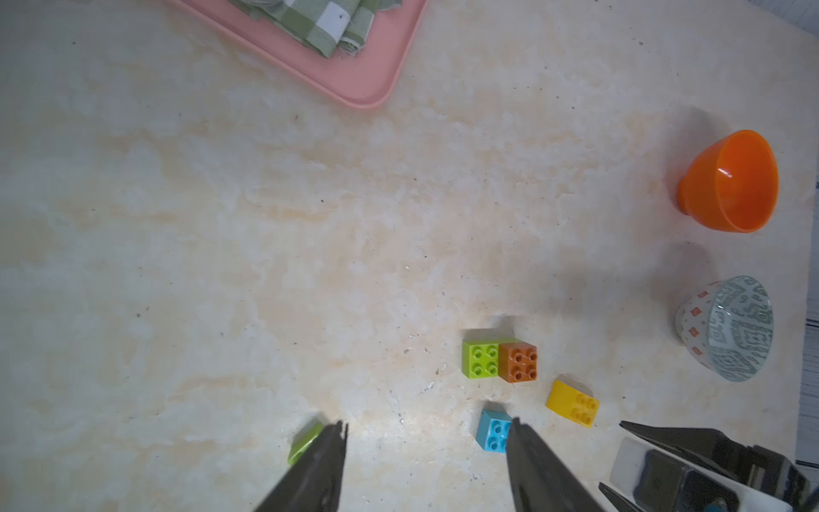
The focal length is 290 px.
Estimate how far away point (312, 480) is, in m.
0.068
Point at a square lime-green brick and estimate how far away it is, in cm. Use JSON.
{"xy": [479, 353], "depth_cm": 28.4}
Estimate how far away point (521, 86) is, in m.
0.313
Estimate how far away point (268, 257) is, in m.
0.248
